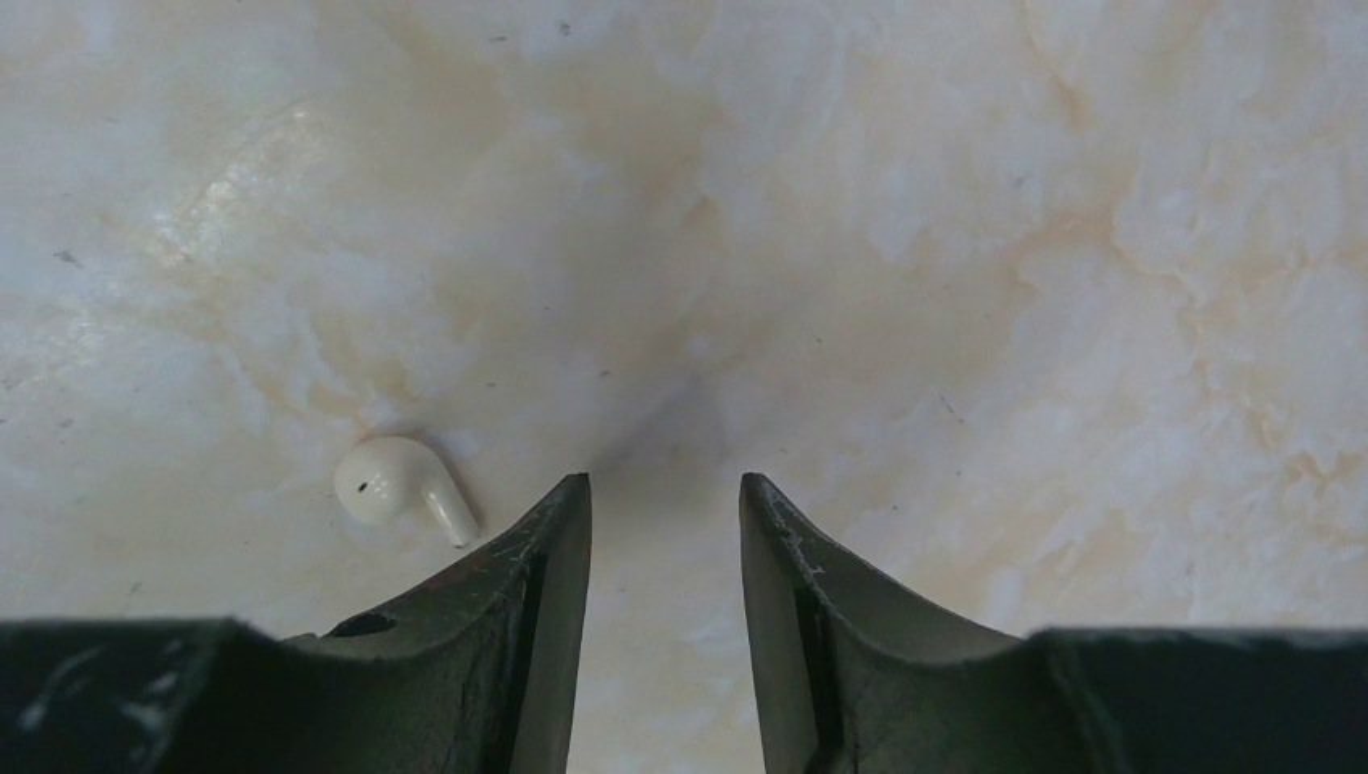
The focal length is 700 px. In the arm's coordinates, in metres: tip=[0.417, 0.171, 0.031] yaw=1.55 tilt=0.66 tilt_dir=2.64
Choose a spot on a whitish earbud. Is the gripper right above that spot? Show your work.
Whitish earbud: pixel (391, 476)
Going straight down, the gripper lands at: (649, 467)
Error right in the image: about -0.055 m
Error up in the image: about 0.005 m
Image right, in the arm's axes = (cos(yaw), sin(yaw)) = (cos(1.55), sin(1.55)) = (0.021, 1.000)
Image up, in the arm's axes = (-sin(yaw), cos(yaw)) = (-1.000, 0.021)
Move = error right * image right + error up * image up = -0.055 * (0.021, 1.000) + 0.005 * (-1.000, 0.021) = (-0.006, -0.055) m
Target = tip + move = (0.417, 0.171) + (-0.006, -0.055) = (0.411, 0.116) m
Distance to move = sqrt((-0.006)^2 + (-0.055)^2) = 0.055 m
Lined up (within 0.02 m)? 0.055 >= 0.02, so no
